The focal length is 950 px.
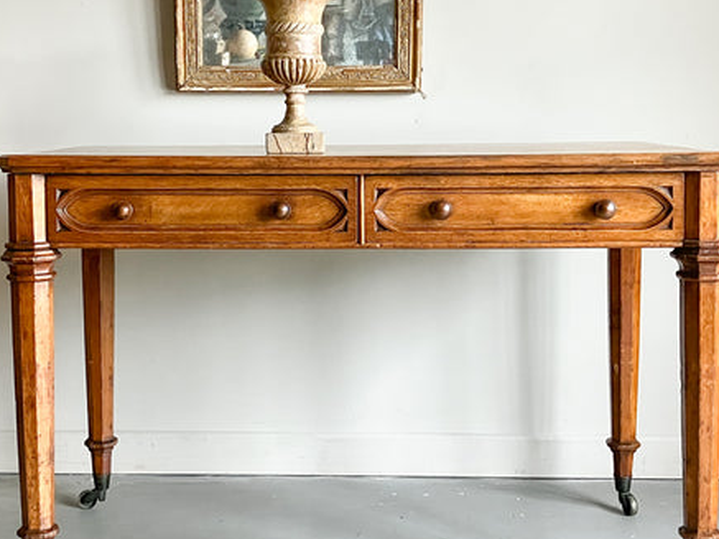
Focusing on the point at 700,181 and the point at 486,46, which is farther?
the point at 486,46

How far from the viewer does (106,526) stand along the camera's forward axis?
2.49 meters

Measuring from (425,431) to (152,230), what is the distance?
122 cm

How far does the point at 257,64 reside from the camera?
8.91ft

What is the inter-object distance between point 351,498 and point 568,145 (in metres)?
1.14

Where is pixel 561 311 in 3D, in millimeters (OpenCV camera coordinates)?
(599, 122, 2845)

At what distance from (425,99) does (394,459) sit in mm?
1067

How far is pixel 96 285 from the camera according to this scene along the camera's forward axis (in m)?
2.58

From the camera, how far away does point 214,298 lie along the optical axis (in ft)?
9.31

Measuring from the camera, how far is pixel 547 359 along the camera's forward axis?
286cm

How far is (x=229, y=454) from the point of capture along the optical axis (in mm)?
2864

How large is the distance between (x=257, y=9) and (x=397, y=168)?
3.23ft

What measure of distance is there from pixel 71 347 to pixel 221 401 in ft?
1.60

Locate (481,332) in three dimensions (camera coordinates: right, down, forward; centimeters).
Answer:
(36, 19, 285)

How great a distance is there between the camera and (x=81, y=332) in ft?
9.41

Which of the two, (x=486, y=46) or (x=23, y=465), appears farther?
(x=486, y=46)

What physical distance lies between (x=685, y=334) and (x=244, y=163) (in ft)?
3.23

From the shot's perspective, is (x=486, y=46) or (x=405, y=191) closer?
(x=405, y=191)

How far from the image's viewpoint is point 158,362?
2.86 metres

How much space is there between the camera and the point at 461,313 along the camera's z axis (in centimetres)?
284

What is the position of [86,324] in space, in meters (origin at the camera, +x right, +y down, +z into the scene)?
(-0.75, 0.15, 2.60)
